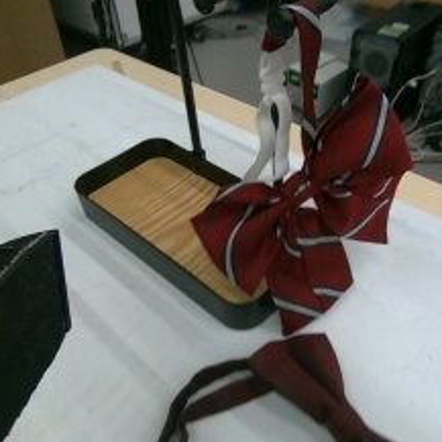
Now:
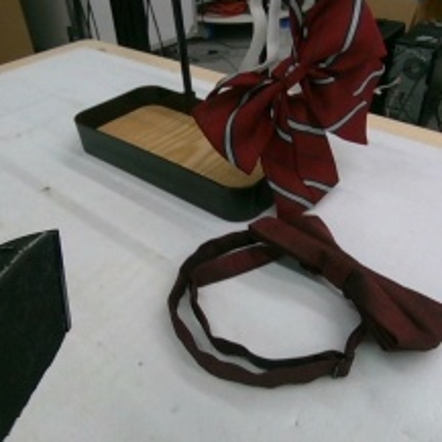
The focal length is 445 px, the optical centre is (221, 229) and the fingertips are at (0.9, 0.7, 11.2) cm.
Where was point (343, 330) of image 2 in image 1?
out of view
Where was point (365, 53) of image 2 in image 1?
[390, 166]
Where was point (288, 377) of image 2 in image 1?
out of view
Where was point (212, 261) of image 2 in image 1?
[207, 394]
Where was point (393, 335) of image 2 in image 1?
out of view
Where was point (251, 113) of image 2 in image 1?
[255, 232]
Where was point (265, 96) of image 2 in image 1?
[272, 214]
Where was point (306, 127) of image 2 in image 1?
[317, 239]
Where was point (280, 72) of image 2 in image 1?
[289, 190]
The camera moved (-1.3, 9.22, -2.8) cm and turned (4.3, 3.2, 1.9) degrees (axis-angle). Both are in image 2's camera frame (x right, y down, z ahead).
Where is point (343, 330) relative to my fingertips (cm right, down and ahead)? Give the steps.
In image 1: out of view, so can't triangulate
Depth by eye ~ 23.7 cm
Right of the camera = (x - centre x) * depth / focal length = (343 - 221) * 23.7 / 445 = 6.5 cm
Down from the camera = (y - centre y) * depth / focal length = (330 - 229) * 23.7 / 445 = 5.4 cm
From the fingertips = (right, down, depth) - fingertips = (6.5, 5.4, 23.7) - (0.9, 0.7, 11.2) = (5.6, 4.7, 12.5) cm
Is that point where the fingertips would close? no
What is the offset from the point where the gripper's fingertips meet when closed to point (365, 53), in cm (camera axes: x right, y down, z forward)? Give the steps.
In image 1: (390, 166)
Lens distortion: small
Corrected for the turn = (390, 166) rotated by (-4.3, -3.2, -1.9) degrees = (359, 196)
Parallax in y = 196 - 53 = 143 px
Pixels from centre = 196 - 229 = -33 px
Depth = (focal length * move down - pixels from centre * move ahead) / parallax = (445 * 9.22 - (-33) * (-2.8)) / 143 = (4102.9 - 92.4) / 143 = 4010.5 / 143 = 28.0 cm
Right of the camera = (x - centre x) * depth / focal length = (365 - 221) * 28.0 / 445 = 9.1 cm
Down from the camera = (y - centre y) * depth / focal length = (53 - 229) * 28.0 / 445 = -11.1 cm
From the fingertips = (right, down, depth) - fingertips = (9.1, -11.1, 28.0) - (0.9, 0.7, 11.2) = (8.2, -11.8, 16.8) cm
Is that point where the fingertips would close? no
